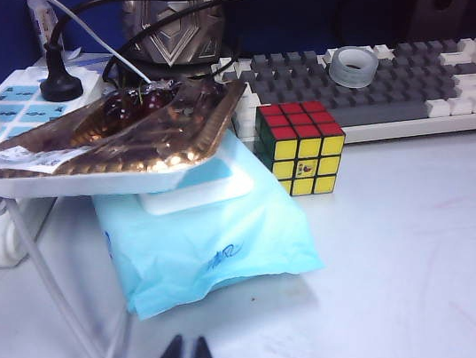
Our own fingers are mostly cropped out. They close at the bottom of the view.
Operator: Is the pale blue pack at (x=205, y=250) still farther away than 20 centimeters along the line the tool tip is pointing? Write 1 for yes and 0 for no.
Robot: 0
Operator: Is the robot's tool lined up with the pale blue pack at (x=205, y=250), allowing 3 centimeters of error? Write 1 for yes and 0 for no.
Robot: 0
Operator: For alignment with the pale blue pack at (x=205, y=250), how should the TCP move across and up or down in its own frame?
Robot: left 0.6 centimeters / down 7.0 centimeters
